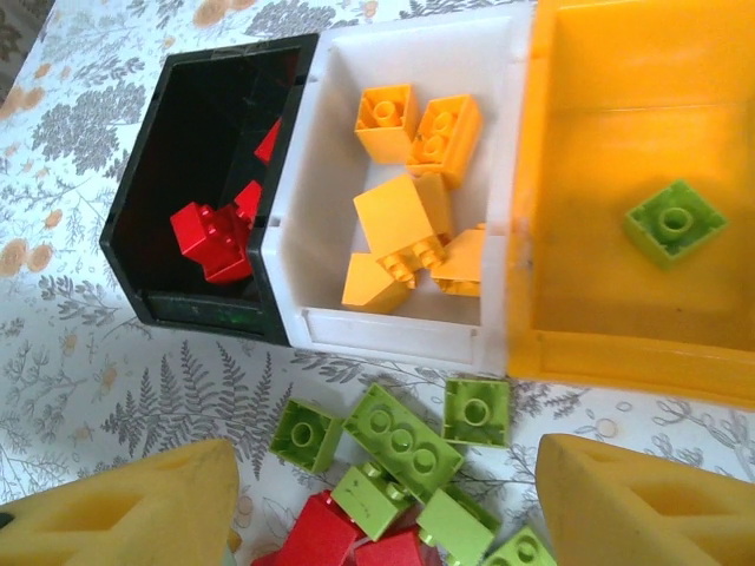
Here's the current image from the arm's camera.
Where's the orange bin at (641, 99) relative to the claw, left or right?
right
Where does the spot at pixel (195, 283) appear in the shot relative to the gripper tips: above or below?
above
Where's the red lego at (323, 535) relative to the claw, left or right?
left
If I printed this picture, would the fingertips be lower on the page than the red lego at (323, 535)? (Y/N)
N
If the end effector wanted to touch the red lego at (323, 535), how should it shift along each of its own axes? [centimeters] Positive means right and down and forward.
(-2.9, 13.7, 8.2)
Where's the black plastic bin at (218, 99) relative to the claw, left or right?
left
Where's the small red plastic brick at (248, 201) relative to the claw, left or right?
left
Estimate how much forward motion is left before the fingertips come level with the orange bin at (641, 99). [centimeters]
20.7
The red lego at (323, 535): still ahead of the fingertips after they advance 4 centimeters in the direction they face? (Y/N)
Y
